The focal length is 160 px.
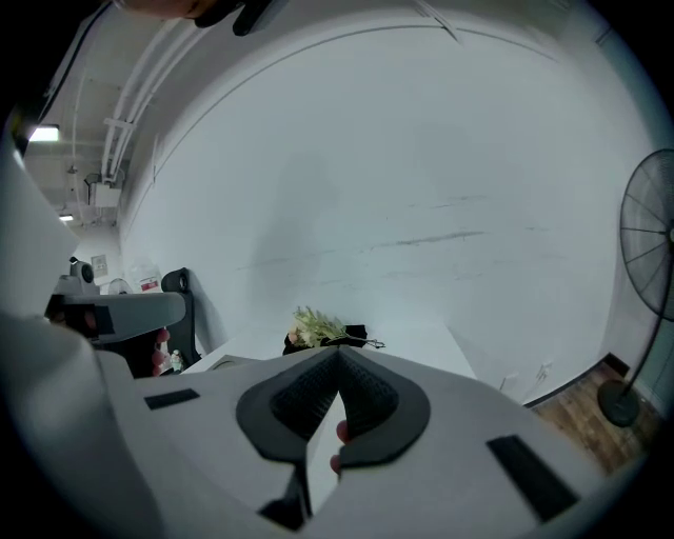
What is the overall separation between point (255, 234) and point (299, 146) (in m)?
0.406

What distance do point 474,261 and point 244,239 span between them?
0.910 meters

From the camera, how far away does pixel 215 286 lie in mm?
785

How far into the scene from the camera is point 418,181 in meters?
0.440

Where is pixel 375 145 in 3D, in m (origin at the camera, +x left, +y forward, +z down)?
(-0.122, 0.455, -0.407)

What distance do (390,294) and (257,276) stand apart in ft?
1.853

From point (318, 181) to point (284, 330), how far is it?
0.638 meters

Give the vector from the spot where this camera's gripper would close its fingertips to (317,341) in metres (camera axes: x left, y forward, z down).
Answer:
(0.065, 0.388, 0.198)

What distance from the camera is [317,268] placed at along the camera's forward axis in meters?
0.581

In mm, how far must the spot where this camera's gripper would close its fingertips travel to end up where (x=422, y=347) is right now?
442

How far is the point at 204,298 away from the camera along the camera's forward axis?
843mm

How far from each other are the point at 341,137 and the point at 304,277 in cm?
54.0

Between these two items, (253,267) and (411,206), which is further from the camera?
(253,267)

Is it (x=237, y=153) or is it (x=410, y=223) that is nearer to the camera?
(x=410, y=223)

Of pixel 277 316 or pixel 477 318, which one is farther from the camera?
pixel 277 316

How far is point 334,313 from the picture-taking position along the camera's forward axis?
0.590m

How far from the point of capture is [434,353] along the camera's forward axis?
377mm

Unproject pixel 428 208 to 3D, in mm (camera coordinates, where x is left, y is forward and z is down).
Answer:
(-279, 446, -179)

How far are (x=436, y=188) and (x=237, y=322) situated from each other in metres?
1.096

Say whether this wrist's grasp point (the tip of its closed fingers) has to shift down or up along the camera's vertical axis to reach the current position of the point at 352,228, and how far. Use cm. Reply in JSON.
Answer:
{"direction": "up", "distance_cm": 17.7}

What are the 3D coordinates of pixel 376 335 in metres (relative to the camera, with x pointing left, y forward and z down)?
(-0.133, 0.532, 0.248)

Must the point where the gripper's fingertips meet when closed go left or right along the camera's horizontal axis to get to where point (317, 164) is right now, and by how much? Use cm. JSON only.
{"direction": "left", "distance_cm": 7.2}

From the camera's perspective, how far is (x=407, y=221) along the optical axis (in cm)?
47.1

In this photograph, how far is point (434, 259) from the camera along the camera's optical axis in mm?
464

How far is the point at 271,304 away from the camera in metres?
0.673
